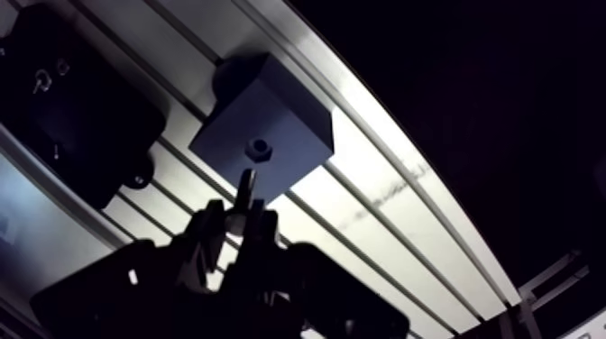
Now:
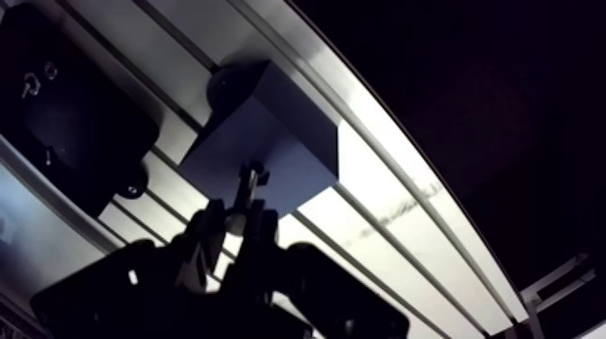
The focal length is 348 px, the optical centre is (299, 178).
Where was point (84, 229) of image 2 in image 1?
[89, 223]
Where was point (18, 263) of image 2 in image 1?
[20, 264]
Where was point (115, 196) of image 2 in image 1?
[122, 187]
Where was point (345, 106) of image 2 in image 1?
[338, 94]
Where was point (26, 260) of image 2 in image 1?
[28, 259]
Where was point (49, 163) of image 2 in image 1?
[57, 157]
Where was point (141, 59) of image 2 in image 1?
[150, 54]
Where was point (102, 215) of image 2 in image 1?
[107, 208]
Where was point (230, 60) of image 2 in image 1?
[233, 54]
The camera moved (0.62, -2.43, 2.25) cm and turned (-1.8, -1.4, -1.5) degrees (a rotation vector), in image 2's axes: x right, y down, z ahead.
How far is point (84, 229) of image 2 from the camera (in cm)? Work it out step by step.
Same point in image 1: (89, 223)
Lens distortion: too large to triangulate
Depth by eye ≈ 36.6 cm
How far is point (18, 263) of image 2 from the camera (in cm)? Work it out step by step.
Same point in image 1: (20, 264)
Lens distortion: too large to triangulate
Depth by eye ≈ 44.4 cm
